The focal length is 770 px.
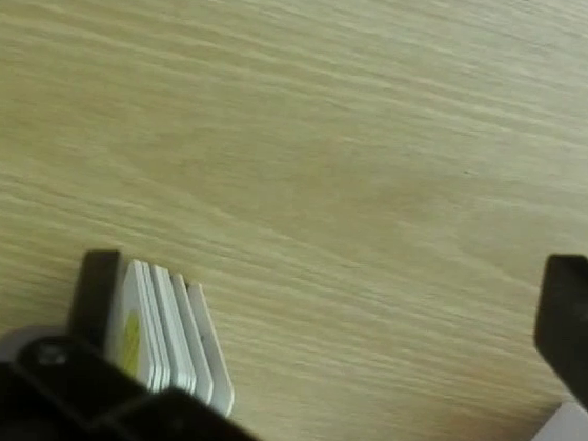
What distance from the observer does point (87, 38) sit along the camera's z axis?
314 mm

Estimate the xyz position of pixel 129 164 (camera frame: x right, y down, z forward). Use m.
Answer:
(-0.074, -0.025, 0.340)

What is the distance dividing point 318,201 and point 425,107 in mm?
65

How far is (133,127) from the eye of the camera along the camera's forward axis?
0.333 m

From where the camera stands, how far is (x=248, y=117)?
0.345 m

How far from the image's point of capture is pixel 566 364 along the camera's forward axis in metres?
0.159

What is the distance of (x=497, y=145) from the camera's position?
1.254 ft

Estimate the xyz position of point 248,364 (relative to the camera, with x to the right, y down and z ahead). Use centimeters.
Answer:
(-2.4, 7.4, 39.8)

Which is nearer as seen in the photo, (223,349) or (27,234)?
(27,234)

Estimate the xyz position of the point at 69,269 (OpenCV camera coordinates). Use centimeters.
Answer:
(-10.5, 2.3, 35.3)

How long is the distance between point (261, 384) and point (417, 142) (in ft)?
0.479

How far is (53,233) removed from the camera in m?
0.344

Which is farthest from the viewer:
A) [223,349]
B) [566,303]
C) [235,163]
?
[223,349]

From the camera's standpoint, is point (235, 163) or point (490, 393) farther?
point (490, 393)

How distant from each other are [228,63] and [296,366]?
162 millimetres

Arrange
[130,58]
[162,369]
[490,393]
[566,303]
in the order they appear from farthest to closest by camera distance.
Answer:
[490,393] > [130,58] > [162,369] > [566,303]

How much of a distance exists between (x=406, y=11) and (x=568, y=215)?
139 mm

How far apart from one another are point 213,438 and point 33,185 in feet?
0.879

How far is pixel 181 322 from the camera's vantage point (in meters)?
0.312

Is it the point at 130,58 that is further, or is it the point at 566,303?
the point at 130,58

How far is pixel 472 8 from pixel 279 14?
88 millimetres

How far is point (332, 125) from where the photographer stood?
1.172 ft

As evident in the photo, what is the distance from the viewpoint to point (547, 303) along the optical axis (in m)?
0.167
